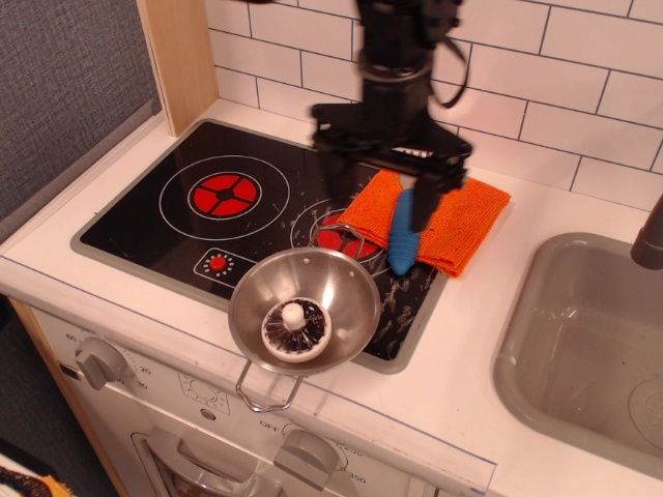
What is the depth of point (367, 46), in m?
0.330
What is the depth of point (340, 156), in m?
0.389
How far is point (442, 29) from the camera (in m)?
0.325
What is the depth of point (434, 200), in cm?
37.6
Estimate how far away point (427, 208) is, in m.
0.383
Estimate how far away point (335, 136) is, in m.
0.388
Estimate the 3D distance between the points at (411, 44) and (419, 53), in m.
0.014
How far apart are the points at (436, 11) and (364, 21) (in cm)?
3.7
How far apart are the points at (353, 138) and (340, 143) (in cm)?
1.0
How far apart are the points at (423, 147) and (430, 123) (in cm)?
2.3
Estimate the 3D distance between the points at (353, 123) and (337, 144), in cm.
1.9
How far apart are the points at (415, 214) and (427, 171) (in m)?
0.035
